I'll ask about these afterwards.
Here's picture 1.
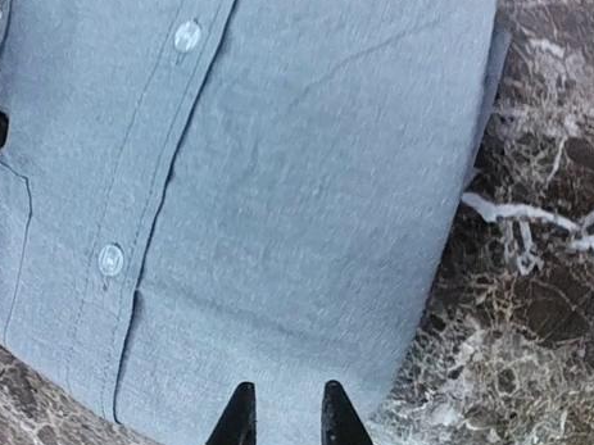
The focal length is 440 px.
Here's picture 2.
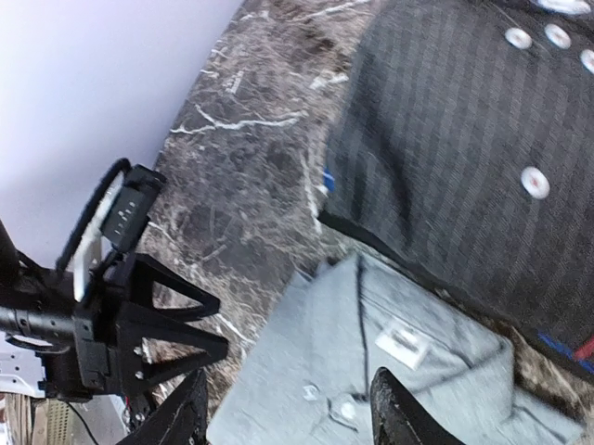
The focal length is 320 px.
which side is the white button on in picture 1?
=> left
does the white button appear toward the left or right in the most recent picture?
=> right
